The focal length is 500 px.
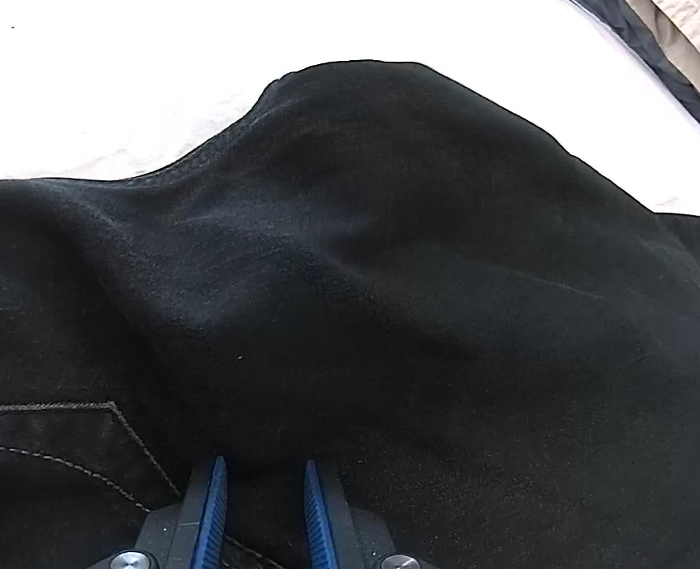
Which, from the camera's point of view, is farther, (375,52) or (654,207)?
(654,207)

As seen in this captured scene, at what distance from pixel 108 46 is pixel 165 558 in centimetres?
20.8

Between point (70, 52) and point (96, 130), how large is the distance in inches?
2.38

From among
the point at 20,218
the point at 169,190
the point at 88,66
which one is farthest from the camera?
the point at 88,66

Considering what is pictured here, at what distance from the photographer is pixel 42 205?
0.11 m

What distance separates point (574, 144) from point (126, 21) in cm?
28.5

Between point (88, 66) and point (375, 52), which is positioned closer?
point (88, 66)

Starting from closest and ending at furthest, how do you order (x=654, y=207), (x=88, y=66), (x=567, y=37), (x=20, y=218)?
(x=20, y=218)
(x=88, y=66)
(x=654, y=207)
(x=567, y=37)

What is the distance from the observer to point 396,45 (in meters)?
0.29

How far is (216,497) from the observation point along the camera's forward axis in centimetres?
9.3

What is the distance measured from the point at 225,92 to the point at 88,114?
58mm

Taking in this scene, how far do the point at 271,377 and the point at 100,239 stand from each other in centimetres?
5.6

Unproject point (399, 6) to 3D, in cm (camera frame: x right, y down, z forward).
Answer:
(4.6, -21.6, 34.8)

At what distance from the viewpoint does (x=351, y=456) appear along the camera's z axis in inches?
5.05

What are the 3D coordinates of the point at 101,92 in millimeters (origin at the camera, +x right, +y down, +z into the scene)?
(-92, -77, 168)

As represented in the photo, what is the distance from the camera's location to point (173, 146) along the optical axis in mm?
163

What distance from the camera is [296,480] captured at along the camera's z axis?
11.9cm

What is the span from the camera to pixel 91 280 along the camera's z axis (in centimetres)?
11.5

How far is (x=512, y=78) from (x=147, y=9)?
25.4cm

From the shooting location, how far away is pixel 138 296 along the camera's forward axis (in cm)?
11.4

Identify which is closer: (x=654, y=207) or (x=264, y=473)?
(x=264, y=473)

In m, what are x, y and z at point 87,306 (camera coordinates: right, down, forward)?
(-0.065, 0.004, 0.113)

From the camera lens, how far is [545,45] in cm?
46.8
